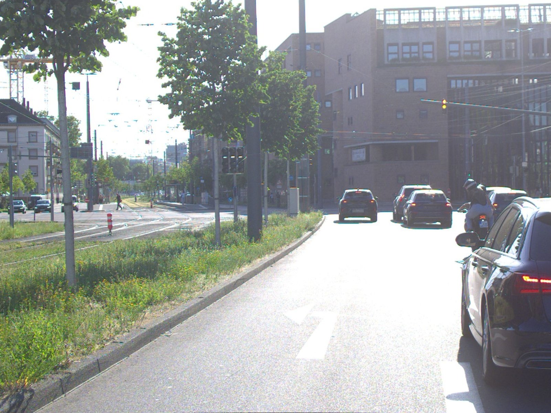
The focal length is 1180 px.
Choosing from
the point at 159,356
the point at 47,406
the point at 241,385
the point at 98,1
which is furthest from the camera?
the point at 98,1

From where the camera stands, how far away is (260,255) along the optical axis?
22.9 m

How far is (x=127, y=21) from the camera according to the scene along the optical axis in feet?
45.7

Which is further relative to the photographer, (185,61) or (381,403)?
(185,61)

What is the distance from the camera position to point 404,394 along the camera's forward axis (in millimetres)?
8873

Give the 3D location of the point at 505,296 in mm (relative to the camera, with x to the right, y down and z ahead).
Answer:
(1561, 608, 7998)

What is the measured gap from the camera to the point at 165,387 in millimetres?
9164

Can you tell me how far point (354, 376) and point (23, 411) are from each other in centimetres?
314

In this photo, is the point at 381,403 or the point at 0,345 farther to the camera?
the point at 0,345

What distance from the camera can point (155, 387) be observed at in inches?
361

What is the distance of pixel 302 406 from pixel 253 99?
17.3 metres

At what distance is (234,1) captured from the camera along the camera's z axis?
2563 centimetres

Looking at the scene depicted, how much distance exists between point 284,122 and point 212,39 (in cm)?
1154

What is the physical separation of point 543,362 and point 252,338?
482 cm

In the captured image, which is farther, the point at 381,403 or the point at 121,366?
the point at 121,366

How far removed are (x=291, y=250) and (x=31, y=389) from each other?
60.0 ft

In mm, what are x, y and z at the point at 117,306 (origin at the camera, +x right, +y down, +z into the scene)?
(-1820, 1148, 13603)

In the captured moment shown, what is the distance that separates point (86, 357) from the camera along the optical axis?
9914mm

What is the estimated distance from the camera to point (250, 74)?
24.9 m

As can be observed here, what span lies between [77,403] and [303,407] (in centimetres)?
161

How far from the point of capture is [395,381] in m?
9.51

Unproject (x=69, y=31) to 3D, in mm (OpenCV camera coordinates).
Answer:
(-2306, -1945, 13174)

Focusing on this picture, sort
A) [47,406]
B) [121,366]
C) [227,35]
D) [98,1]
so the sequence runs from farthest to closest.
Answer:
[227,35] → [98,1] → [121,366] → [47,406]
